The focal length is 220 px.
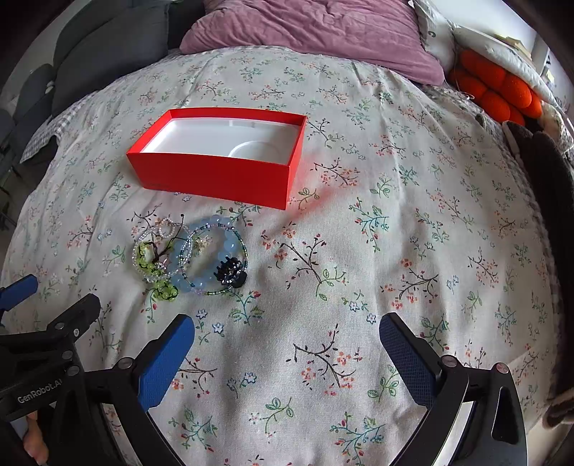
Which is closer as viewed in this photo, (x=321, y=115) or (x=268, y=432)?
(x=268, y=432)

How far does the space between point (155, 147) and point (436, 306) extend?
338mm

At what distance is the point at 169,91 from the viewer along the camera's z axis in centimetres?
30.6

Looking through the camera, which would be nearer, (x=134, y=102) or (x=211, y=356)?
(x=211, y=356)

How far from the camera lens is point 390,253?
0.647 ft

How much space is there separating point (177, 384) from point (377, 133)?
0.382 metres

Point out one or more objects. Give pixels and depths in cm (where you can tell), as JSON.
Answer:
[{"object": "bedspread", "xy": [358, 251], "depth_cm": 19.5}, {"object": "orange segmented cushion", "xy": [495, 85]}, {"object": "green bead bracelet", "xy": [157, 276]}, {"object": "purple pillow", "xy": [308, 32]}, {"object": "chunky blue bead bracelet", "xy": [219, 258]}]

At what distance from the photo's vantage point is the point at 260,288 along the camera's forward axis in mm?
178

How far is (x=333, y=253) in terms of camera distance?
0.193m

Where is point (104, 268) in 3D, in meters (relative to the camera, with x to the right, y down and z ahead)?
(-0.191, 0.017, 0.172)

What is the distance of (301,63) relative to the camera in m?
0.326

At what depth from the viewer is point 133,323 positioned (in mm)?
152

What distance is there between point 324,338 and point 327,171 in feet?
0.589

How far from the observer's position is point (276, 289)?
176 mm

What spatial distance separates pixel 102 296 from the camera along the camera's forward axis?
0.159 meters

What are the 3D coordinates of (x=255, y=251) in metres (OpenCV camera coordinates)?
(-0.028, -0.001, 0.191)

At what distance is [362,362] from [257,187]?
0.173 metres

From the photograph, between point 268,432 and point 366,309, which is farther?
point 366,309
